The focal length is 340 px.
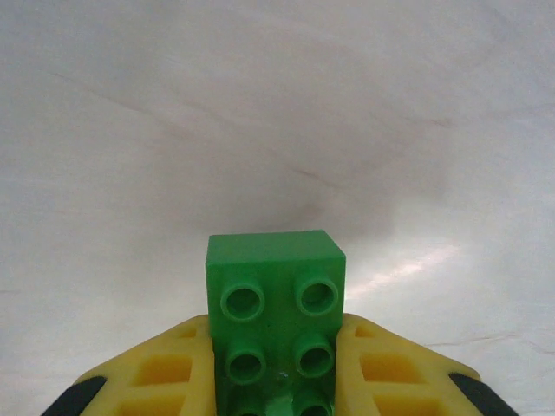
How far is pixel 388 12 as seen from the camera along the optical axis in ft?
0.341

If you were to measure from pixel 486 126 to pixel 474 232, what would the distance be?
36mm

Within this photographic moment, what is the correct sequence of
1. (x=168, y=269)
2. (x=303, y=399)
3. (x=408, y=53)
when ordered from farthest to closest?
1. (x=168, y=269)
2. (x=408, y=53)
3. (x=303, y=399)

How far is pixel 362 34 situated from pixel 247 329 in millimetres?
93

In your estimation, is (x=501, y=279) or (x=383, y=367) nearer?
(x=383, y=367)

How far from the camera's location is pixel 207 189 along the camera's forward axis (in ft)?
0.399

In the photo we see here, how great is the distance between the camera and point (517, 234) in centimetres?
11.7

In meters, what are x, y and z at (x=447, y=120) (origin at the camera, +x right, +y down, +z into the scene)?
(0.057, -0.029, 0.110)

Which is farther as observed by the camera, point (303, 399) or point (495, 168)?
point (495, 168)

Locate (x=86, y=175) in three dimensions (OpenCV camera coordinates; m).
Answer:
(-0.068, -0.012, 0.124)

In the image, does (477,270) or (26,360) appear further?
(26,360)

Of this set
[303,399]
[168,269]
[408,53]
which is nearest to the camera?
[303,399]

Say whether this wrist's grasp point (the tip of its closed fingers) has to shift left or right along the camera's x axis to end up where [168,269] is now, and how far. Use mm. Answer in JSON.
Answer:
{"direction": "left", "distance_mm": 41}

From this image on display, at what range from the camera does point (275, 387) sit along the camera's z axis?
79 millimetres

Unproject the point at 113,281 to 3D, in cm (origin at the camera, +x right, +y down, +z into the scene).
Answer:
(-6.3, 2.8, 13.3)

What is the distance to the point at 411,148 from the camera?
113mm

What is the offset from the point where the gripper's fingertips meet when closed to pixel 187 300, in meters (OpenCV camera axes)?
(-0.034, 0.000, 0.040)

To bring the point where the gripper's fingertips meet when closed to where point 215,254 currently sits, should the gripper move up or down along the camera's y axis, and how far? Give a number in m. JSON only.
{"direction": "up", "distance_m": 0.025}

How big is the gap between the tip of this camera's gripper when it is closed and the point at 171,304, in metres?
0.058

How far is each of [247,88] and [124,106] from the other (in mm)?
43

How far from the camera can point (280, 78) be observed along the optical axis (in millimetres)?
111

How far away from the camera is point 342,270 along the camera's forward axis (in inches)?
2.92

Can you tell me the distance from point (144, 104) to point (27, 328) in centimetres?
10.8

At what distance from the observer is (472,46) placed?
10.4 centimetres

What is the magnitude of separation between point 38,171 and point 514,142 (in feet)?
0.546

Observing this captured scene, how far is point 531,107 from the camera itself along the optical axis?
107 mm

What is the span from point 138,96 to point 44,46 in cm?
3.5
